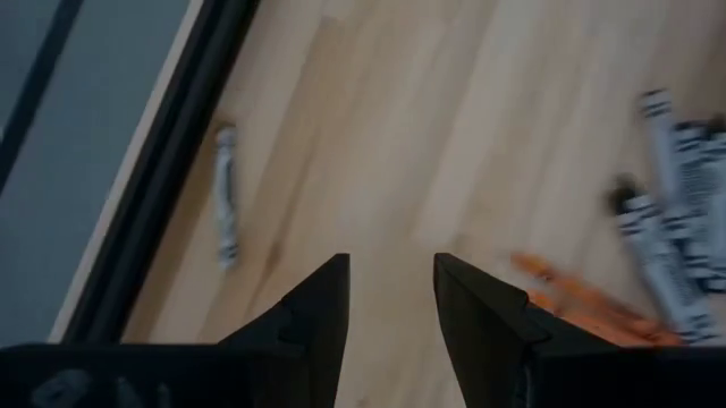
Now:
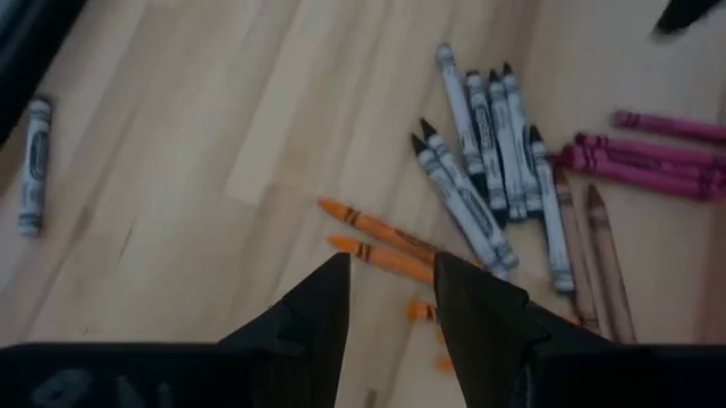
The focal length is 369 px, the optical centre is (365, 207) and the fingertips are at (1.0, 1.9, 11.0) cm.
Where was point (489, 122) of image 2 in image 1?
[701, 184]
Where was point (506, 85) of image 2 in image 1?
[724, 144]
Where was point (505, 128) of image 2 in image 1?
[720, 192]
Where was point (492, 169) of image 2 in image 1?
[700, 236]
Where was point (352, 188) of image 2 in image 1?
[542, 245]
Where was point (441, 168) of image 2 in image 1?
[642, 232]
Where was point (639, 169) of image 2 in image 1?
out of view
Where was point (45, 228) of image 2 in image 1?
[241, 261]
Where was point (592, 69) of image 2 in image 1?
out of view
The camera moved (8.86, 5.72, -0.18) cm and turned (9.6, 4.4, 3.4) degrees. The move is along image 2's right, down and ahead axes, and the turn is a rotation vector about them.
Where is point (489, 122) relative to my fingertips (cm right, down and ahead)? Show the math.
Same point in image 1: (701, 184)
Lens distortion: small
Without the rotation = (701, 184) rotated by (-9.6, -4.4, -3.4) degrees = (652, 228)
Shift in x = 652 − 489 = 163 px
Pixels from centre = 652 − 365 = 287 px
Depth = (focal length × move right − pixels from centre × move ahead) / shift = (369 × 8.86 − 287 × (-0.18)) / 163 = (3269.34 − (-51.66)) / 163 = 3321 / 163 = 20.4 cm
Right of the camera = (x − centre x) × depth / focal length = (489 − 365) × 20.4 / 369 = 6.9 cm
Down from the camera = (y − centre y) × depth / focal length = (122 − 207) × 20.4 / 369 = -4.7 cm
From the fingertips = (right, down, depth) − fingertips = (6.9, -4.7, 20.4) − (1.0, 1.9, 11.0) = (5.9, -6.6, 9.4) cm
Between the fingers? no
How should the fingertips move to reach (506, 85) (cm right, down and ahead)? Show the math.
Same point in image 1: (724, 144)
Lens distortion: small
Without the rotation = (724, 144) rotated by (-9.6, -4.4, -3.4) degrees = (665, 190)
Shift in x = 665 − 506 = 159 px
Pixels from centre = 665 − 365 = 300 px
Depth = (focal length × move right − pixels from centre × move ahead) / shift = (369 × 8.86 − 300 × (-0.18)) / 159 = (3269.34 − (-54)) / 159 = 3323.34 / 159 = 20.9 cm
Right of the camera = (x − centre x) × depth / focal length = (506 − 365) × 20.9 / 369 = 8.0 cm
Down from the camera = (y − centre y) × depth / focal length = (85 − 207) × 20.9 / 369 = -6.9 cm
From the fingertips = (right, down, depth) − fingertips = (8.0, -6.9, 20.9) − (1.0, 1.9, 11.0) = (7.0, -8.8, 9.9) cm
Between the fingers? no
